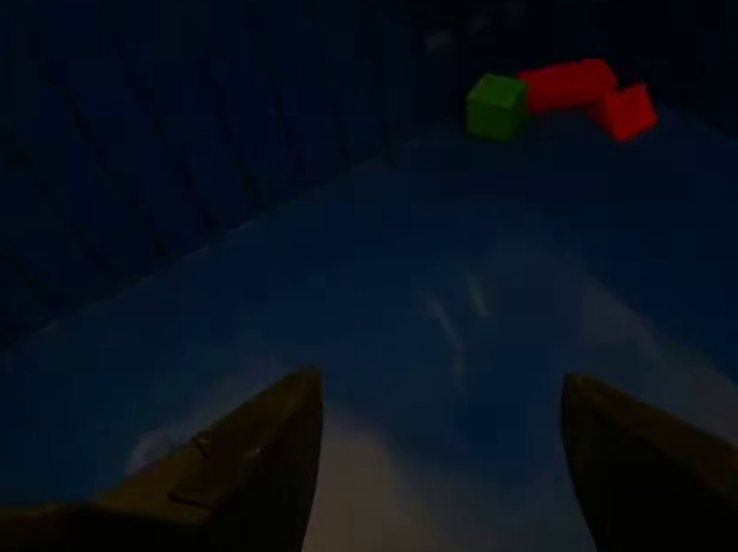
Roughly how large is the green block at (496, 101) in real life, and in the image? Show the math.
Physical span ≈ 3.7 cm
Edge pixels: (490, 137), (501, 77)
Span in the image = sqrt((501 - 490)^2 + (137 - 77)^2) = 61 px
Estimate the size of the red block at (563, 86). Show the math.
Physical span ≈ 5.7 cm
Edge pixels: (530, 94), (613, 75)
Span in the image = sqrt((613 - 530)^2 + (94 - 75)^2) = 85 px
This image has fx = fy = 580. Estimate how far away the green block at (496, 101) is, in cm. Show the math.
Depth = focal length * physical span / span in the image = 580 * 3.7 / 61 = 35.2 cm
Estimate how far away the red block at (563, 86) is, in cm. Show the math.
Depth = focal length * physical span / span in the image = 580 * 5.7 / 85 = 38.9 cm
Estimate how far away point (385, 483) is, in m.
0.246
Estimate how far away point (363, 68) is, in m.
0.340
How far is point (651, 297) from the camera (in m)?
0.289
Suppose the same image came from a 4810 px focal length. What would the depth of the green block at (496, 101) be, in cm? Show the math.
Depth = focal length * physical span / span in the image = 4810 * 3.7 / 61 = 291.8 cm
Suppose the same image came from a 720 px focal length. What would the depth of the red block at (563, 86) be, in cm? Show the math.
Depth = focal length * physical span / span in the image = 720 * 5.7 / 85 = 48.3 cm
